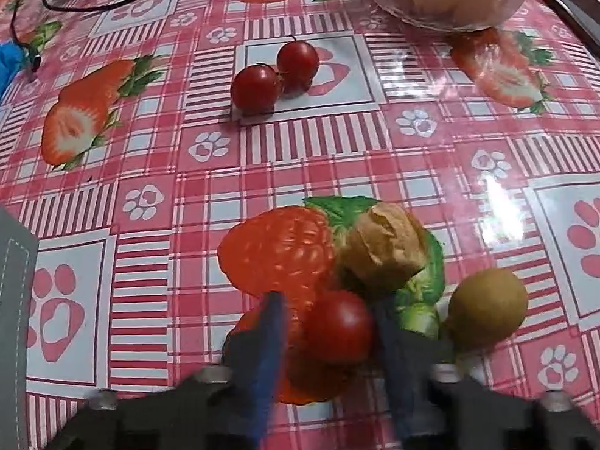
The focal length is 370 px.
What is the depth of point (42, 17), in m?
0.264
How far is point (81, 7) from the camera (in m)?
0.261
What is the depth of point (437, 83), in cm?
18.5
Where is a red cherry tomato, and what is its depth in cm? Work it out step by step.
Location: (338, 326)
Edges: (338, 290), (338, 364)
Apparent span = 364 − 290 = 74 px
Actual span ≈ 2.3 cm
Depth = focal length × actual span ÷ apparent span = 370 × 2.3 ÷ 74 = 11.5 cm
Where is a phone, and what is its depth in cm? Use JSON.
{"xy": [596, 26], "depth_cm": 22.3}
